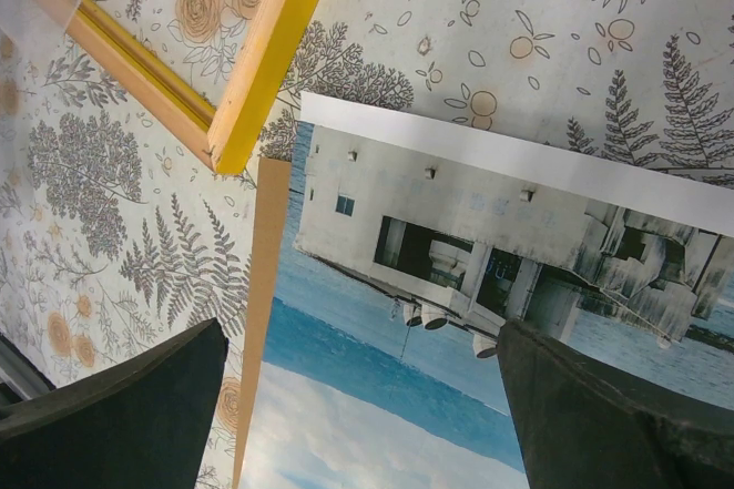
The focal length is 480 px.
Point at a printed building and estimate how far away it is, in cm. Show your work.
Location: (490, 248)
Edge pixels: (303, 212), (691, 320)
Size in pixels = √((691 - 303)² + (320 - 212)²) = 403 px
Physical size ≈ 16.8 cm
Depth = focal length · physical size / size in pixels = 480 · 16.8 / 403 = 20.0 cm
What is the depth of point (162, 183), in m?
0.306
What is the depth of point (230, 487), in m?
0.317
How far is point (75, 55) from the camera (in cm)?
33.6
